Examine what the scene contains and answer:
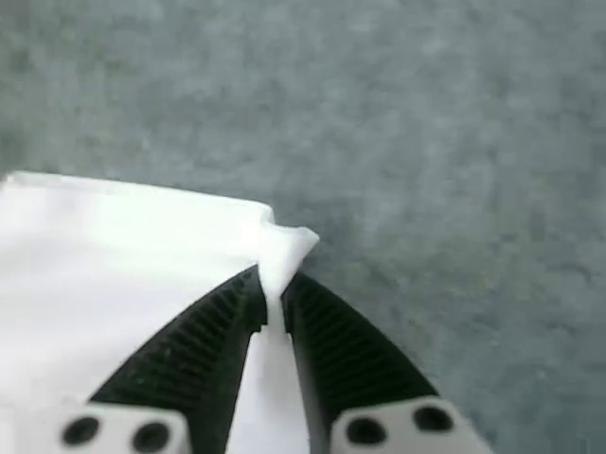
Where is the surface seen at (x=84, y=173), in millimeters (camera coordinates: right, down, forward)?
(-64, -14, 130)

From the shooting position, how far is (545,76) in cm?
12.9

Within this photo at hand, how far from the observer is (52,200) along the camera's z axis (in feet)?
0.426

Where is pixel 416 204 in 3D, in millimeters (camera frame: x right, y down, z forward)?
(37, -5, 136)

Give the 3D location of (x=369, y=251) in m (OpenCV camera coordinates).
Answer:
(0.023, 0.009, 0.138)

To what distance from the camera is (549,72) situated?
12.8 centimetres

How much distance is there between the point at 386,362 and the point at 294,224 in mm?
56

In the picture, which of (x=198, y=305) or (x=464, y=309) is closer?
(x=198, y=305)

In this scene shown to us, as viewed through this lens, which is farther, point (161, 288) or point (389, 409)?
point (161, 288)

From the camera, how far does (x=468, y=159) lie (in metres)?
0.133

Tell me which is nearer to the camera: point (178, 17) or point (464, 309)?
point (178, 17)

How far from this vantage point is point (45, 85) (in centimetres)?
12.3

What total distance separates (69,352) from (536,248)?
0.502 ft

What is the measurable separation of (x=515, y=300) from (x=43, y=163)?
0.155 metres

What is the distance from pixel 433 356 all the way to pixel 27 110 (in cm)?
14.8

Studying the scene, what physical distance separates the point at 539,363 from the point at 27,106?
0.183 m

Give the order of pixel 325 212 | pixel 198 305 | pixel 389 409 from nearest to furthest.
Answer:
1. pixel 389 409
2. pixel 198 305
3. pixel 325 212

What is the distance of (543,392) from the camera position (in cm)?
15.2

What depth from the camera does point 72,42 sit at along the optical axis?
0.121 meters

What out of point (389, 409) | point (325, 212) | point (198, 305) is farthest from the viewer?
point (325, 212)

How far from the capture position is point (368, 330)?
0.103 meters

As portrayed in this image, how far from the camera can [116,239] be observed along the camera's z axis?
0.425ft
